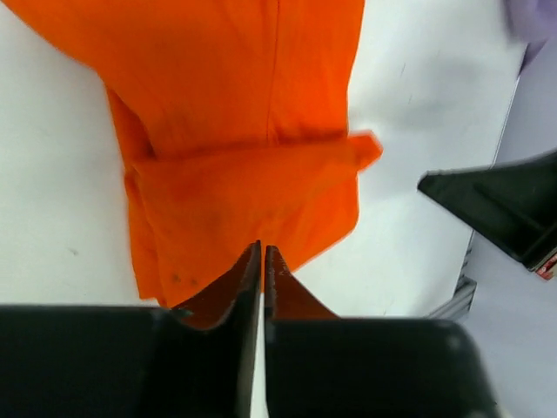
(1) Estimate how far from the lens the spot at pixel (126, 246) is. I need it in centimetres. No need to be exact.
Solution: ~23 centimetres
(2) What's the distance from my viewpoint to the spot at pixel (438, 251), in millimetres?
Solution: ~545 millimetres
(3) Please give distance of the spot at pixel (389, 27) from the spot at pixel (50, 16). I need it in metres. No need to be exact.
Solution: ~0.27 metres
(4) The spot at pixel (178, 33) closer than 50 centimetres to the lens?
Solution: yes
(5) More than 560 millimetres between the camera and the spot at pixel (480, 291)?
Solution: yes
